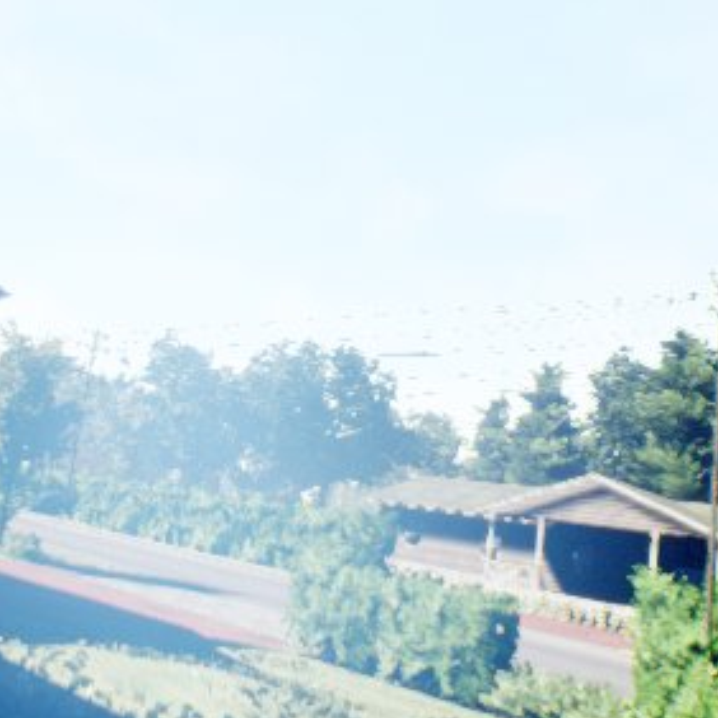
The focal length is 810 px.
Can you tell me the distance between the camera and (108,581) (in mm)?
21316

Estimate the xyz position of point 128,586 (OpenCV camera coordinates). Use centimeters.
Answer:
(-621, 616, 2099)

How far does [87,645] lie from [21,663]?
1.93m

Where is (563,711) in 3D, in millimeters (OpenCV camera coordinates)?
(2852, 5193, 12732)

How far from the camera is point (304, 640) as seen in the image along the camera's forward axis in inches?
630

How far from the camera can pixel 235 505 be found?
40.5 metres

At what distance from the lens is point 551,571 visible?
45.9 metres

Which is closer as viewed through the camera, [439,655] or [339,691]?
[339,691]

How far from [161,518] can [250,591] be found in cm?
1870

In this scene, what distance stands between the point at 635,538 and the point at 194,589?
27583 mm

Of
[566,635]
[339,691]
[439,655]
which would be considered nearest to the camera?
[339,691]

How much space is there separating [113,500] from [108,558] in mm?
18325

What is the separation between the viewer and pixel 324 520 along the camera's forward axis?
36915mm

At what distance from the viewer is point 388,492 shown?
5326 cm

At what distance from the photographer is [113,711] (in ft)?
20.4

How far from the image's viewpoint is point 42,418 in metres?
22.9

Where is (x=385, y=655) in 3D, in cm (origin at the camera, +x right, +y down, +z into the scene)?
(35, 515, 1440)

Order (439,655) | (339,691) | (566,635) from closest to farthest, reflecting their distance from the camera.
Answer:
(339,691), (439,655), (566,635)

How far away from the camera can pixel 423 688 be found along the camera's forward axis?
47.8 feet

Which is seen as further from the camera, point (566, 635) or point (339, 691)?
point (566, 635)

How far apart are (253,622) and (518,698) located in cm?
733

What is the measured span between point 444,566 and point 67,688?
44606 mm
